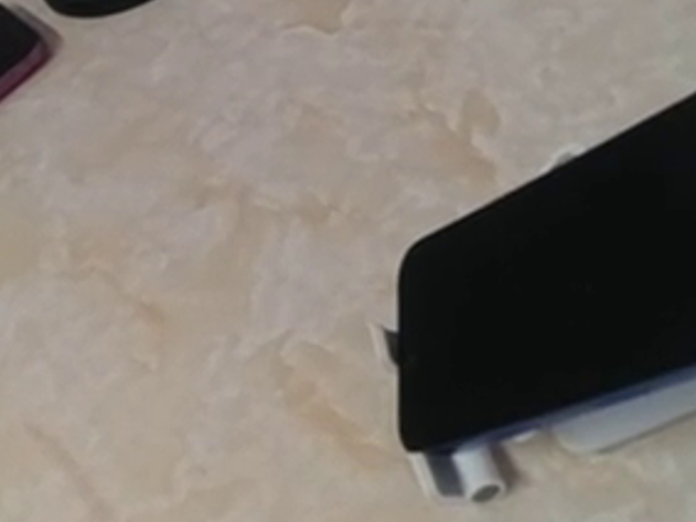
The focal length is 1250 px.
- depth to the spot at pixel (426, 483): 37.3 centimeters
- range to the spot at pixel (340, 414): 41.6 centimeters
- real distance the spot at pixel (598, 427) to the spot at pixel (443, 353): 5.2 centimeters
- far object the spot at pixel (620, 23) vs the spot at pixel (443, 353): The spot at pixel (620, 23)
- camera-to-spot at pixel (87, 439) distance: 44.4 centimeters
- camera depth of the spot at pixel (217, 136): 52.2 centimeters
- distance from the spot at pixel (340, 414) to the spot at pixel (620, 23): 19.3 centimeters
